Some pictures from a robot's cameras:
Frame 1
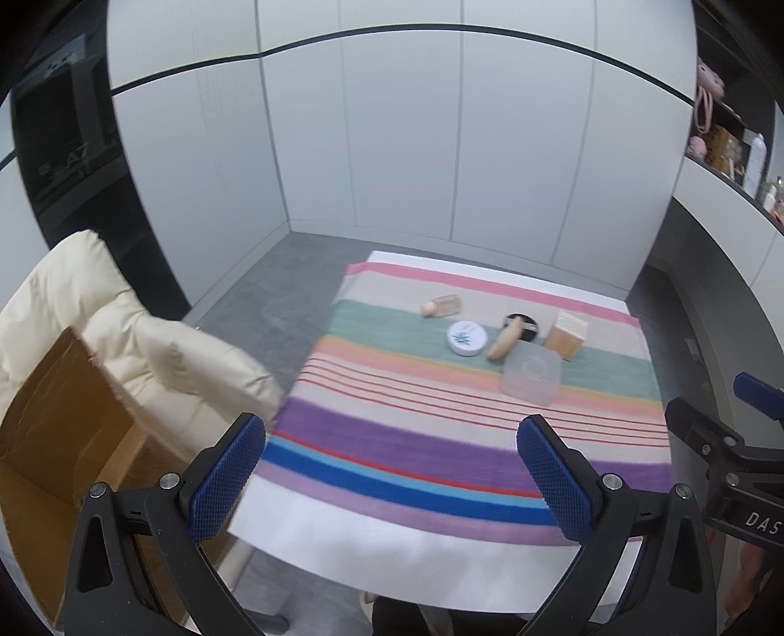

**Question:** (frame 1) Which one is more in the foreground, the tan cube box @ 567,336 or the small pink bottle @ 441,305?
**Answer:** That's the tan cube box.

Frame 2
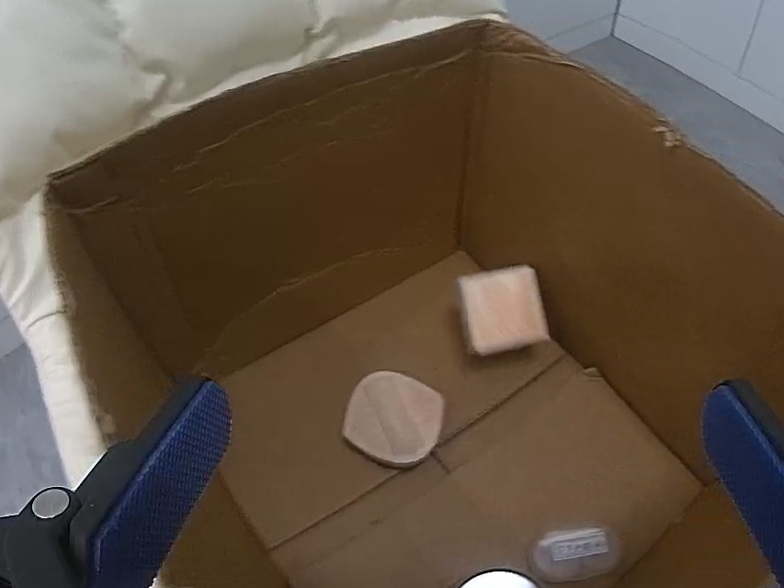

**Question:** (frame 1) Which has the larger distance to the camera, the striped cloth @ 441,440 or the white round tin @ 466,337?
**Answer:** The farther one is the white round tin.

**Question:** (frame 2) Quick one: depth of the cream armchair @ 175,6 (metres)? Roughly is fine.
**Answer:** 0.36 m.

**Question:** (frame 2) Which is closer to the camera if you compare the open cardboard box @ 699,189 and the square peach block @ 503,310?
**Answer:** The open cardboard box is the nearer one.

